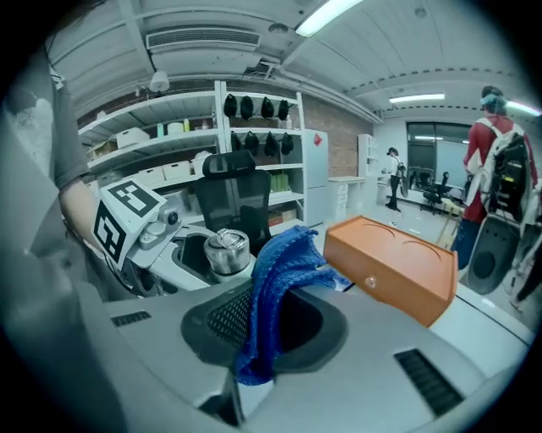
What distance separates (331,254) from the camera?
0.25 meters

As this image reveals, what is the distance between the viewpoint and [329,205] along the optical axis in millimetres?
2432

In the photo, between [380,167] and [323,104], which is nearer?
[323,104]

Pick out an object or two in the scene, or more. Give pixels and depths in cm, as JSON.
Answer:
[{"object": "cloth", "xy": [275, 287], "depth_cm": 7.7}]

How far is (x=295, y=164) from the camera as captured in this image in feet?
5.14

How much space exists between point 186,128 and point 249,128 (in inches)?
29.36

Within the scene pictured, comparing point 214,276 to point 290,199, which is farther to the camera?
point 290,199

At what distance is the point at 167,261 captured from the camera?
0.11 m

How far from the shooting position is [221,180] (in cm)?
82.0

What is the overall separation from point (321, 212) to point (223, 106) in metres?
2.05

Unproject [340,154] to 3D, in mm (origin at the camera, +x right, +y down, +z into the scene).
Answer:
(1776, -1536, 2818)

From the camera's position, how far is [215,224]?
85.7 centimetres

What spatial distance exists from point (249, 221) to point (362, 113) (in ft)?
14.21

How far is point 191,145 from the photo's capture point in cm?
138.9

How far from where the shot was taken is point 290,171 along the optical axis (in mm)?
1900

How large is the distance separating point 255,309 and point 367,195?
12.130 feet

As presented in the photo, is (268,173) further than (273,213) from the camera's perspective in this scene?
No

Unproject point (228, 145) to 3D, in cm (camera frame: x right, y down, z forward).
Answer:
(-43.2, -72.5, 119.1)
